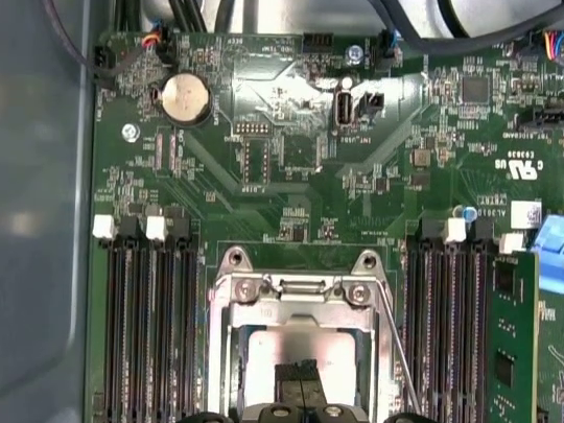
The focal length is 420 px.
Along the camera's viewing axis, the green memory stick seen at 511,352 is 153 millimeters out.
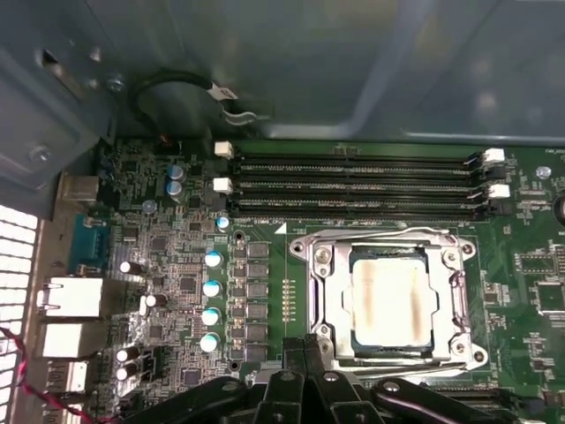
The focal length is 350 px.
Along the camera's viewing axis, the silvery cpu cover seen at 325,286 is 181 millimeters out.
